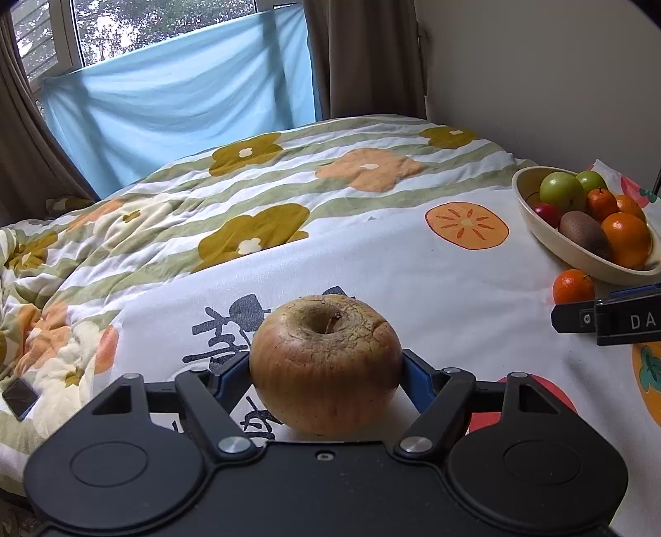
What distance separates the bowl at pixel (578, 256) from the camera?
7.5 inches
What distance separates the wrinkled brown apple at pixel (324, 368) from the camera?
4.5 inches
What distance separates the fruit-print cloth at pixel (413, 281) from the camera?
9.1 inches
What distance separates the point at (329, 199) from the camera?
26.9 inches
What distance separates the flowered quilt at pixel (248, 198) from the camera?
29.9 inches
What distance separates the point at (318, 21) from the camera?
39.2 inches
camera to the point at (292, 182) longer than camera to the point at (404, 407)?
yes
Give me the direct distance from the flowered quilt at pixel (248, 198) to the wrinkled brown apple at pixel (324, 368).
28.5 inches
